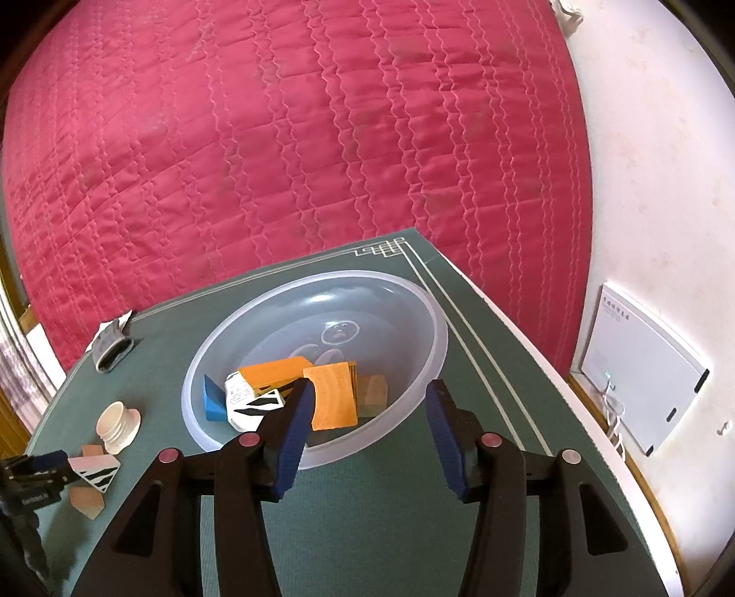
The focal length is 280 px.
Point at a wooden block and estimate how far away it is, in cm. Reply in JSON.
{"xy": [335, 411], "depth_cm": 16.2}
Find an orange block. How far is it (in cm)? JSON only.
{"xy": [276, 374], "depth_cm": 19.7}
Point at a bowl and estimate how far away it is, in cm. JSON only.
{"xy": [376, 320], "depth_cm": 27.0}
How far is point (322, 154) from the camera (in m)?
0.42
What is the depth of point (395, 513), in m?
0.12
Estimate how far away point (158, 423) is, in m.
0.21
